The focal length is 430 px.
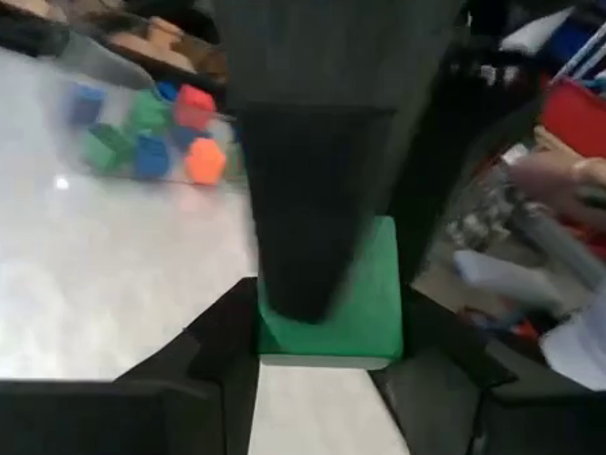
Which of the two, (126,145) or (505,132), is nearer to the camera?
(505,132)

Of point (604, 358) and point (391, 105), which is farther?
point (604, 358)

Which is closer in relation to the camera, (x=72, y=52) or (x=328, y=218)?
(x=328, y=218)

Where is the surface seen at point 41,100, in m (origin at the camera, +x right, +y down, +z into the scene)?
(-0.240, -0.117, 0.375)

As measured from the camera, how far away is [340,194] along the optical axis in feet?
0.223

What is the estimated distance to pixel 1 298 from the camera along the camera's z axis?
22.6 centimetres

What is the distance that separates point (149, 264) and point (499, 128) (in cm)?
25.2

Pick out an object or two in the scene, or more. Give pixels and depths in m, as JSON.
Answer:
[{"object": "green block", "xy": [355, 303], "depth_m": 0.084}]

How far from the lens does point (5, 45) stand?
40.1 cm

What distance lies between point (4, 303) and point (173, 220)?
15.1 cm

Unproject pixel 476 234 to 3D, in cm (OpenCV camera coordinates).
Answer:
(80.0, 3.4, 205.4)

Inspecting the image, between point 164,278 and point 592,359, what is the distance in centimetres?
79.7

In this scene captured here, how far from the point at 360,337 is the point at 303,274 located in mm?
18

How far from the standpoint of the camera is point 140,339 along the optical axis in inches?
10.14

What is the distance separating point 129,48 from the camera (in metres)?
0.527

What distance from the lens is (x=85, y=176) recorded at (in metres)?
0.335

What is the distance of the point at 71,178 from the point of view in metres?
0.324

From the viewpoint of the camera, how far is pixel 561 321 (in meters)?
0.936
